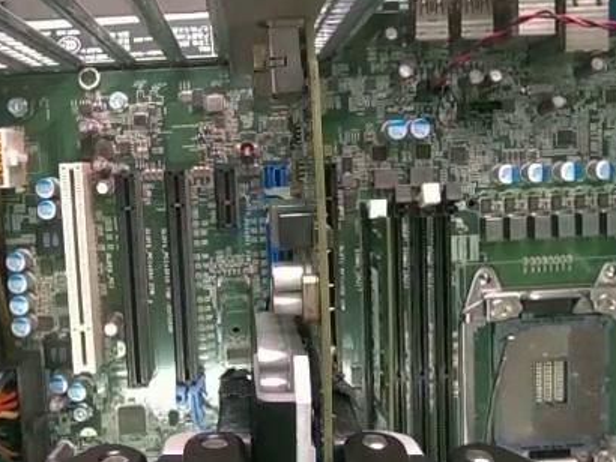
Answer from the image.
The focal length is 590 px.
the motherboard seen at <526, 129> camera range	26 cm.
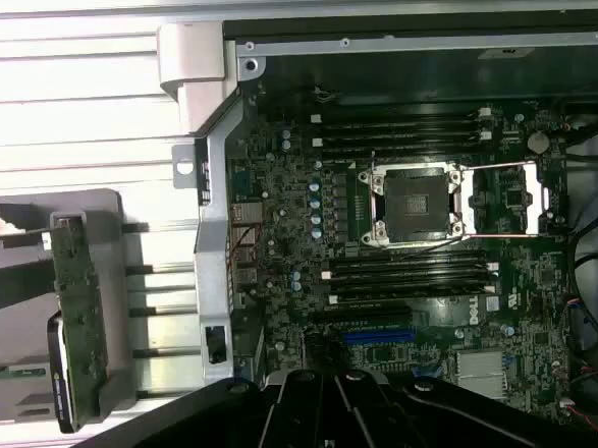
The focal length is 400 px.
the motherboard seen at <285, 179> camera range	36 cm.
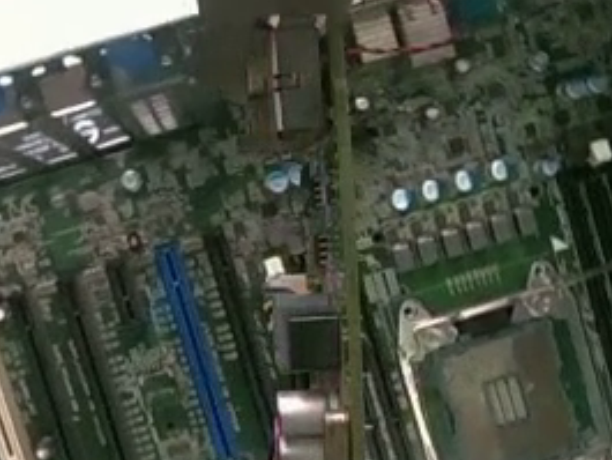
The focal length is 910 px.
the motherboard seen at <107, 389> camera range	36 cm.
